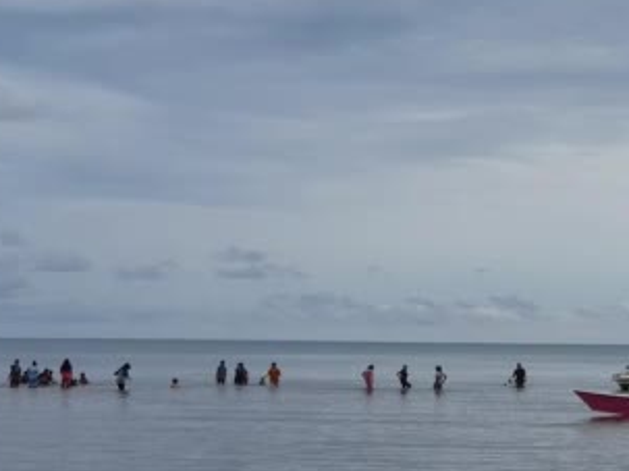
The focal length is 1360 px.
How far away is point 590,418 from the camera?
49.5 m

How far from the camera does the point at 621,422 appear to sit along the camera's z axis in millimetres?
46720

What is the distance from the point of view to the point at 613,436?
40.9 m

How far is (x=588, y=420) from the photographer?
48456 millimetres

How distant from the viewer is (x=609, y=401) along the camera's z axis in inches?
1917

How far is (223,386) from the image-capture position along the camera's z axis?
240ft

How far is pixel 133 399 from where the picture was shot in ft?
199

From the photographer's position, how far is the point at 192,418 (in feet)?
158

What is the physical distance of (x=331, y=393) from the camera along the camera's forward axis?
2723 inches
